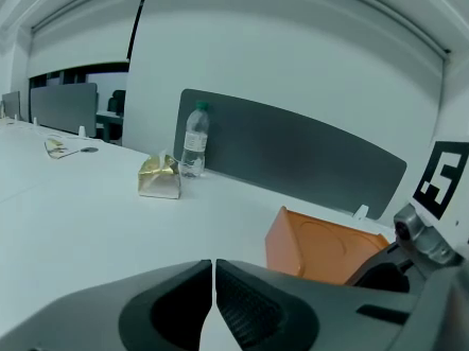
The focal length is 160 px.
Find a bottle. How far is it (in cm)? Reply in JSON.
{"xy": [198, 120], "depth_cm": 40.7}
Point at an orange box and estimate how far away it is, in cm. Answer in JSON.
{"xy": [305, 246], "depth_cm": 19.4}
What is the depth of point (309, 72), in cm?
54.1
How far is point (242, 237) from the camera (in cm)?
29.2
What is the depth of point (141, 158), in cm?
54.4
